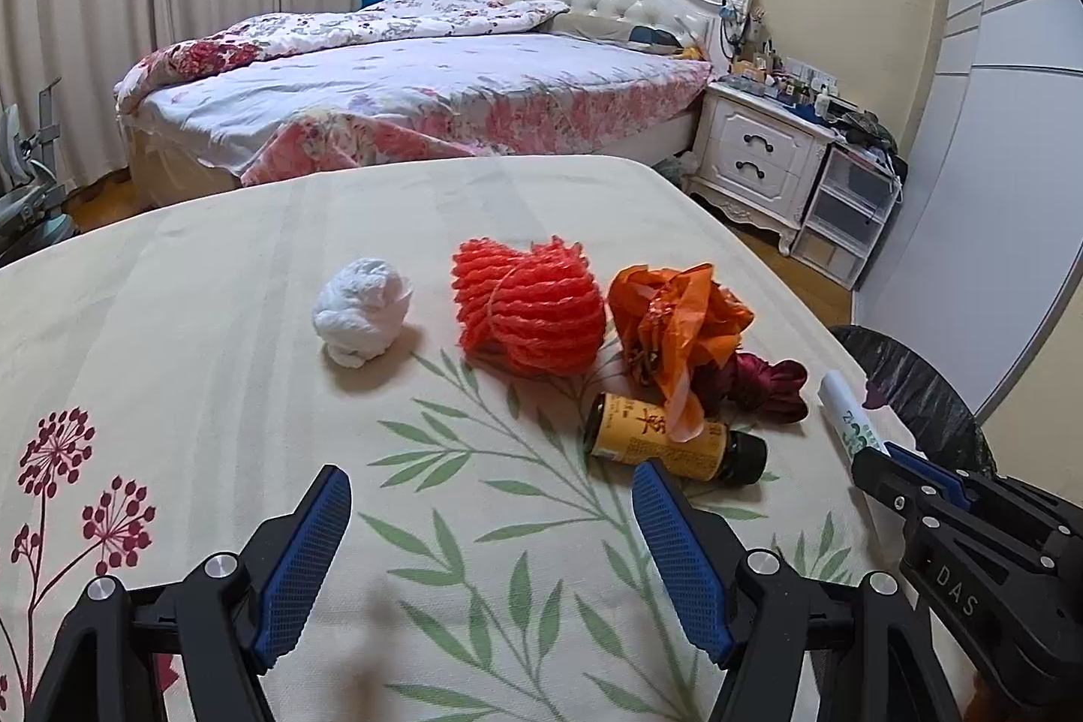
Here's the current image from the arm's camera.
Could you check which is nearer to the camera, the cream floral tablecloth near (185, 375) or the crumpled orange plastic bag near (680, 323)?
The crumpled orange plastic bag.
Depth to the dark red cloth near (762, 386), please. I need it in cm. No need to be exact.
Roughly 17 centimeters.
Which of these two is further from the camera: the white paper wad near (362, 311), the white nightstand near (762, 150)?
The white nightstand.
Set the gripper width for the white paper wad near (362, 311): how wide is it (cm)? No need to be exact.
Roughly 4 centimeters.
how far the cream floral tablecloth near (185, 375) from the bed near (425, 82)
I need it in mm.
Roughly 654 millimeters.
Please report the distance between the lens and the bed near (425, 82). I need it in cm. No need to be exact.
Roughly 66 centimeters.
